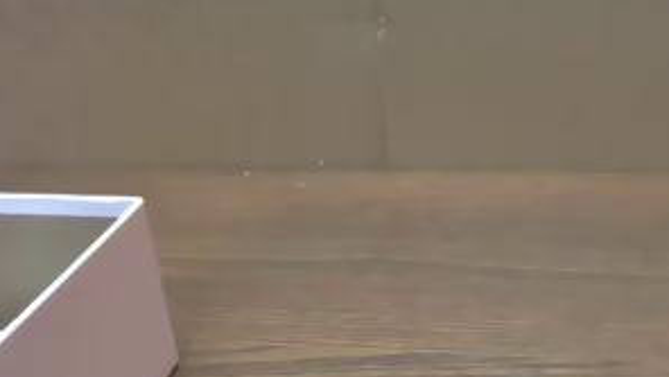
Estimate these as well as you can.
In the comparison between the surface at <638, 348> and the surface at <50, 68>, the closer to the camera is the surface at <638, 348>.
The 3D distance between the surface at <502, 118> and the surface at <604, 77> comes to 8.6 cm.
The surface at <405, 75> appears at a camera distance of 59.8 cm.
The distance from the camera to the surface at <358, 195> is 59.9 cm.
